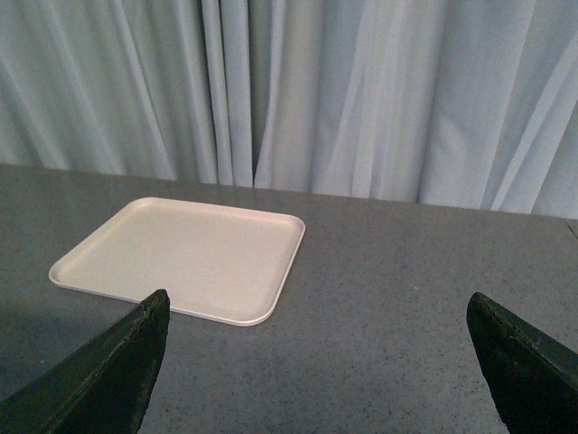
Find the distance between pixel column 66, row 133 and the camera. I need it in m. No need to be exact. In camera coordinates, pixel column 66, row 133 has a depth of 0.74 m.
Find the distance between pixel column 209, row 410 and the camera. I need it in m. No need to be exact. In camera coordinates, pixel column 209, row 410 has a depth of 0.32 m.
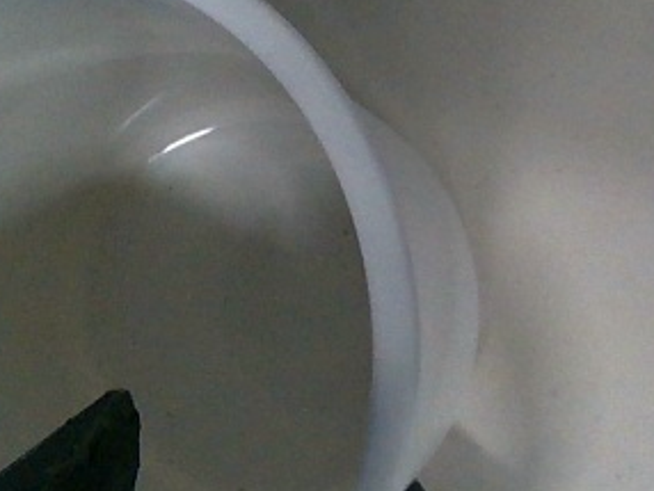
Find the distance between pixel column 284, row 423 and the camera. I need it in m. No need to be exact. In camera coordinates, pixel column 284, row 423 has a depth of 0.17 m.
Find the distance between pixel column 577, row 416 and the camera. I need it in m. No need to be exact. In camera coordinates, pixel column 577, row 416 has a depth of 0.16 m.
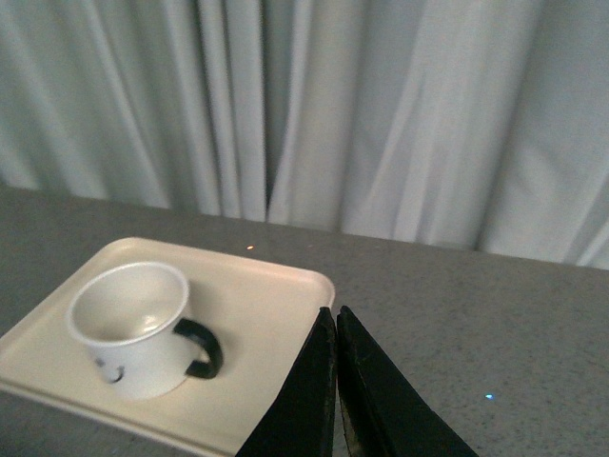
Find the distance between pixel column 209, row 244 and the camera. I need it in m. No need to be exact. In camera coordinates, pixel column 209, row 244 has a depth of 0.52 m.
Find the distance between pixel column 150, row 395 and the camera. I need it in m. No need to be exact. In camera coordinates, pixel column 150, row 395 has a depth of 0.32 m.
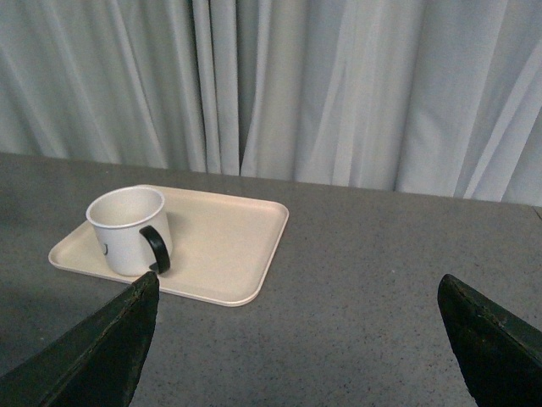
Find the distance between pixel column 30, row 47 and the camera. I need it in m. No need to be exact. In camera coordinates, pixel column 30, row 47 has a depth of 0.66 m.
Find the distance between pixel column 53, row 97 and the camera. I need it in m. No need to be exact. In camera coordinates, pixel column 53, row 97 has a depth of 0.71 m.
